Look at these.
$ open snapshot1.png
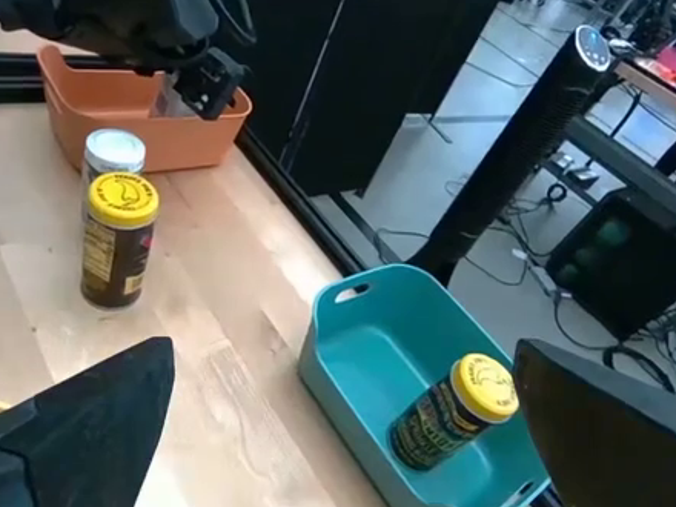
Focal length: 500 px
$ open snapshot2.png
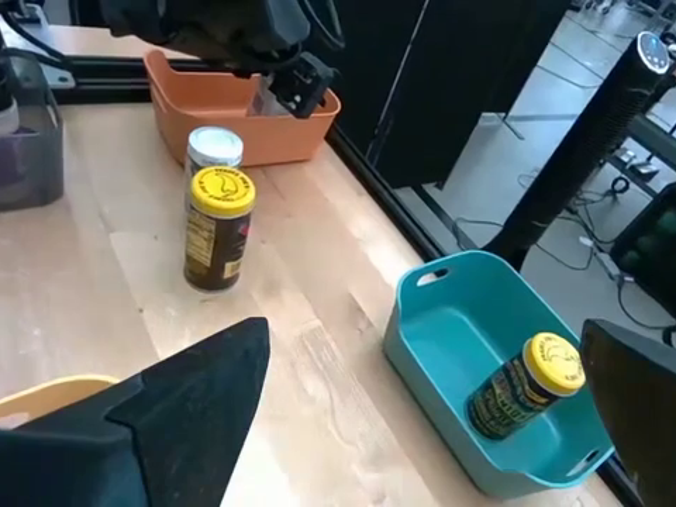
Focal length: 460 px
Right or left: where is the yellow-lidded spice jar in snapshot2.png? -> Left.
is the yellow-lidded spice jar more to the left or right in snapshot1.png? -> Left.
